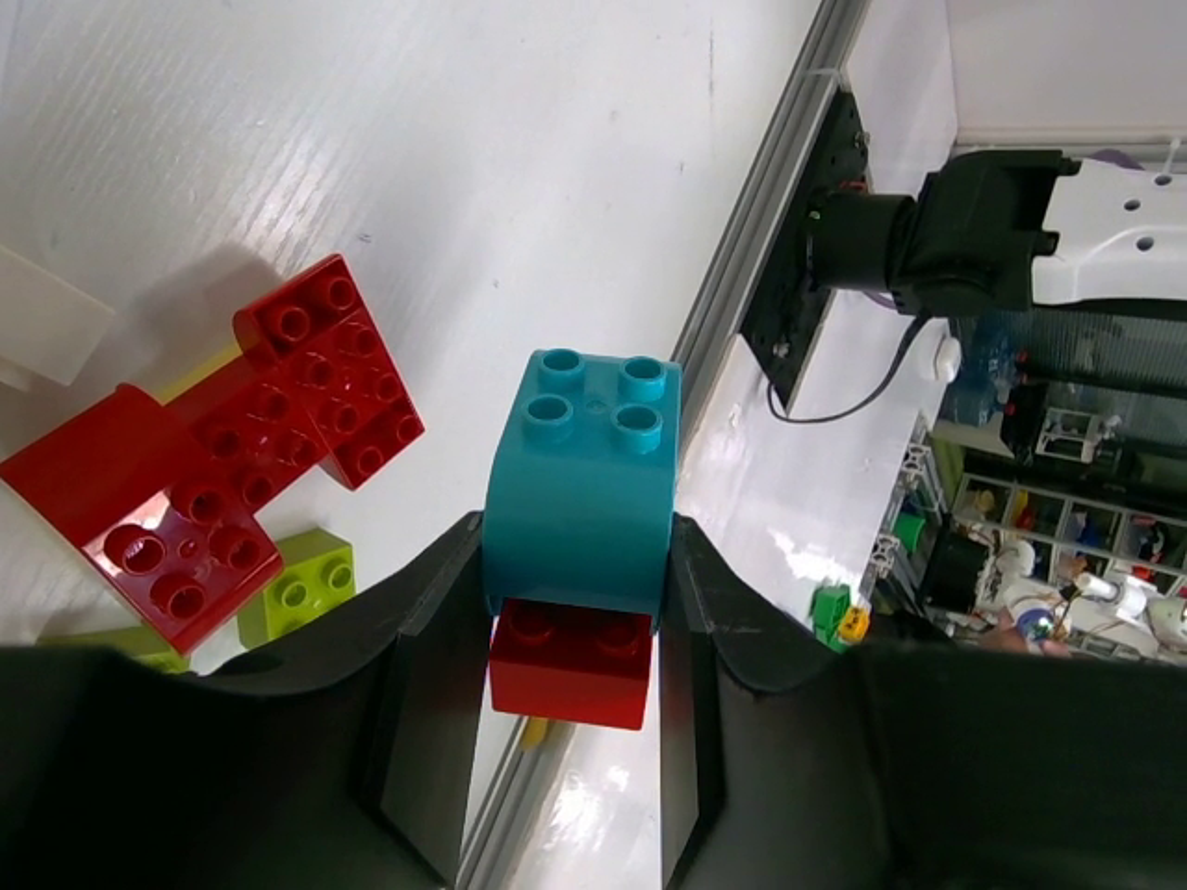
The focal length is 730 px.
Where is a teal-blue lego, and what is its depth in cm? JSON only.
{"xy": [583, 477], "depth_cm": 12.4}
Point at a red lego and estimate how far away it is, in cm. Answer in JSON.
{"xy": [121, 477], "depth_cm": 15.4}
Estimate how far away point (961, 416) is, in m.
4.139
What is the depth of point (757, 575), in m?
0.574
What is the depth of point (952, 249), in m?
0.404
